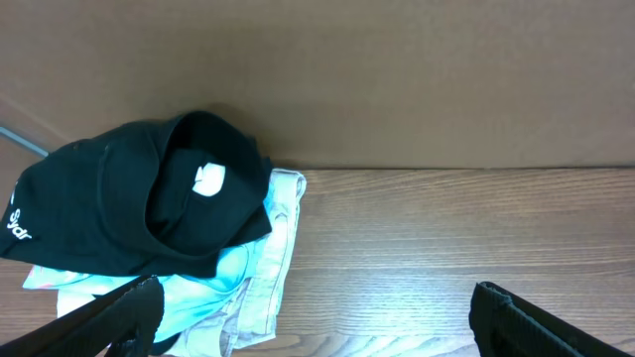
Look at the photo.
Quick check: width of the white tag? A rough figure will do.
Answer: About 3 cm across.
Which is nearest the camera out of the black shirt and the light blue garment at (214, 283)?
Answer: The black shirt, I think.
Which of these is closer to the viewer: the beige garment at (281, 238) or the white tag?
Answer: The white tag is closest.
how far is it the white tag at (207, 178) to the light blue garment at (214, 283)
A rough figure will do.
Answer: I get 11 cm.
